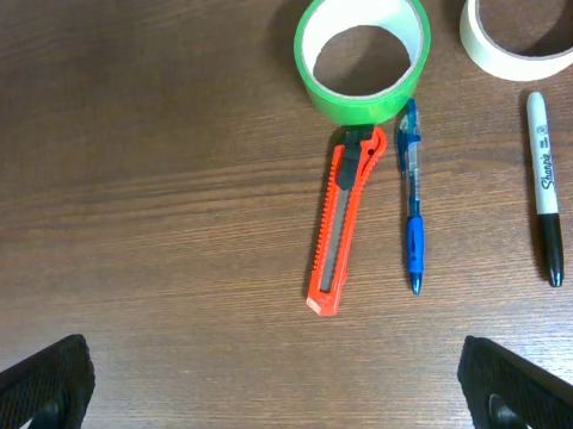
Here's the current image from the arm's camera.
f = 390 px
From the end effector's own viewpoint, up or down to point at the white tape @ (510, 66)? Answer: up
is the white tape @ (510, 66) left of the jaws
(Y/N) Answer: N
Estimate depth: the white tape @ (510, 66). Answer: 268 millimetres
